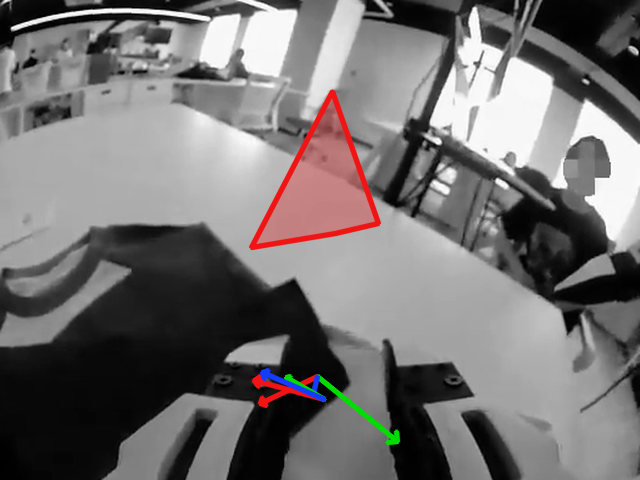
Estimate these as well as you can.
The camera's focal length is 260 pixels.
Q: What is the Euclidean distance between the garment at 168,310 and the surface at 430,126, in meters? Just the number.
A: 0.626
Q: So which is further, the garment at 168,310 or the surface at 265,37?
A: surface at 265,37
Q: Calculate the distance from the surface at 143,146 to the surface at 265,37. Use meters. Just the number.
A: 5.415
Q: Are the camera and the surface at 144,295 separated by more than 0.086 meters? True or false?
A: True
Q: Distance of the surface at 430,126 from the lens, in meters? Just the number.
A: 0.540
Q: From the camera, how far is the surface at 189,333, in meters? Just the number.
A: 0.142
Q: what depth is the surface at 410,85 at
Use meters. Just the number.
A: 3.558
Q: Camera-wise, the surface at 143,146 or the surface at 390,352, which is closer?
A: surface at 390,352
